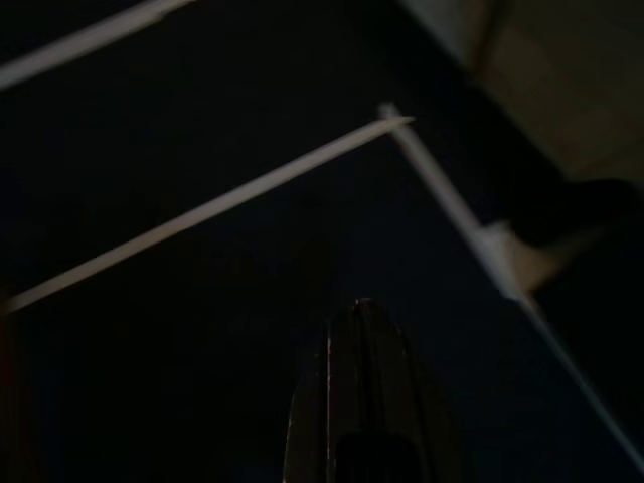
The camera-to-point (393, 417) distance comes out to 2.8 inches.
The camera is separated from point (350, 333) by 3.5 inches.
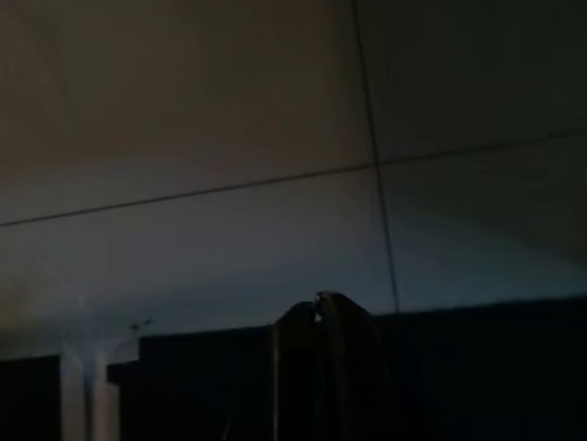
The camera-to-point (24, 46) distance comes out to 34.2 inches.
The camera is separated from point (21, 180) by 31.9 inches.
